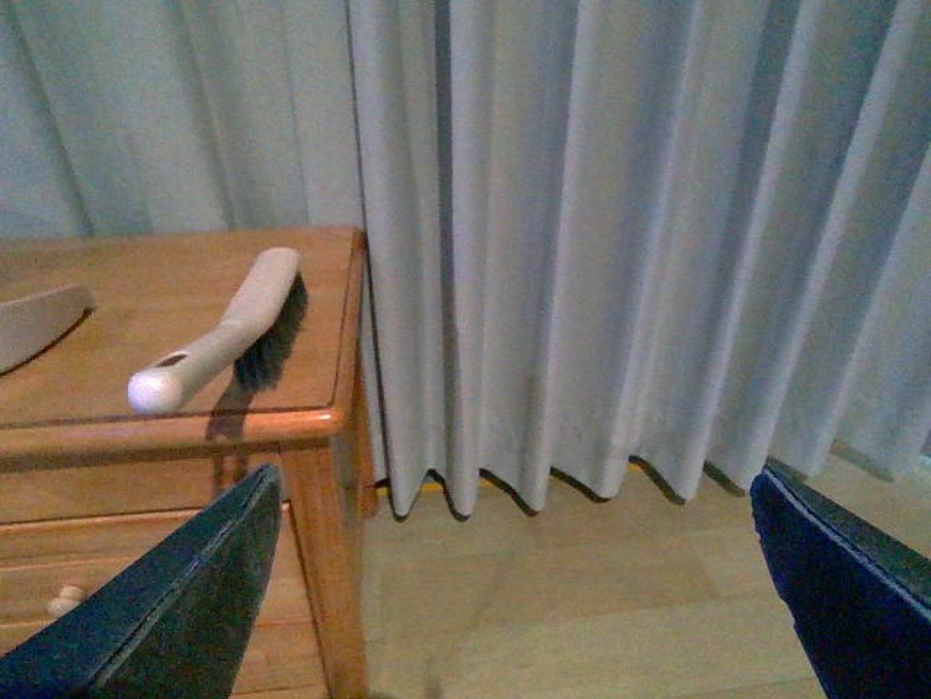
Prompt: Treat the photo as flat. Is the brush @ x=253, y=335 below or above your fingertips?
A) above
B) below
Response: A)

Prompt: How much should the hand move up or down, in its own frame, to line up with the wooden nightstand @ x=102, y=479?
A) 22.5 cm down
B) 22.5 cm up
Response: A)

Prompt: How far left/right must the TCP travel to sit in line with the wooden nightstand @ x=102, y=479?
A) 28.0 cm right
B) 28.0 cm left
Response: B)

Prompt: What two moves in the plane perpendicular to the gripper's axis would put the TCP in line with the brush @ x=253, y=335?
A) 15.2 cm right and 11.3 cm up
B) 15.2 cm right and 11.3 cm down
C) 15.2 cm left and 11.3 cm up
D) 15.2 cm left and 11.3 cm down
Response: D)

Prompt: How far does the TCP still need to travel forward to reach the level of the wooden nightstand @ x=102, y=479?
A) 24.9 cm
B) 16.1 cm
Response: A)

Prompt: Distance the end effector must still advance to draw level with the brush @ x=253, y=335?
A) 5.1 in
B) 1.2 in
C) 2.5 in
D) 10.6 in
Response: D)

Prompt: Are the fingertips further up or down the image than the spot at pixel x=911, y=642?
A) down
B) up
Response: B)

